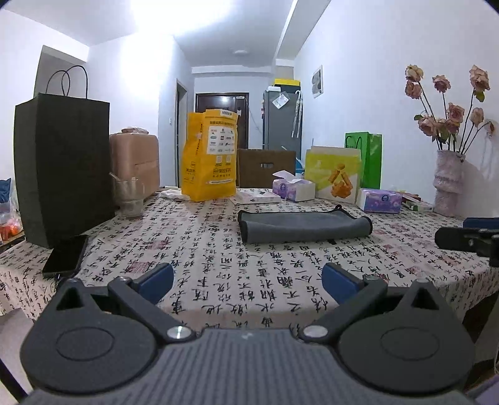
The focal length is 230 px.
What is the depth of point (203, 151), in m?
0.73
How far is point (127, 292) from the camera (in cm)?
7.9
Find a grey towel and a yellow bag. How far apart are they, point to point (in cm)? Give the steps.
Grey towel: pixel (269, 228), depth ≈ 44.6 cm
Yellow bag: pixel (208, 156), depth ≈ 73.5 cm
Offset across the image ≈ 26.5 cm
Depth offset = 73.5 − 44.6 = 28.9 cm
Distance = √(offset across the image² + depth offset²) = √(26.5² + 28.9²) = 39.2 cm
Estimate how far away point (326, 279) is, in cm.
12.8
